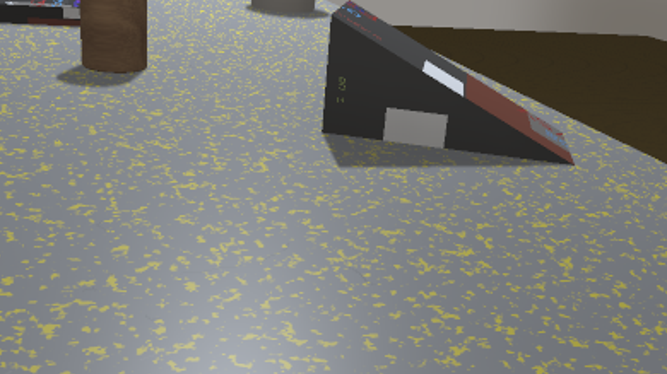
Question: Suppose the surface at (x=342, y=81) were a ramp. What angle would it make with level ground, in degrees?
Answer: approximately 90 deg

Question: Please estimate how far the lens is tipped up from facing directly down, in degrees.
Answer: approximately 70 deg

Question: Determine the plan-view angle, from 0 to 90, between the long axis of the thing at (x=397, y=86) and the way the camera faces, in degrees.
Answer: approximately 83 deg

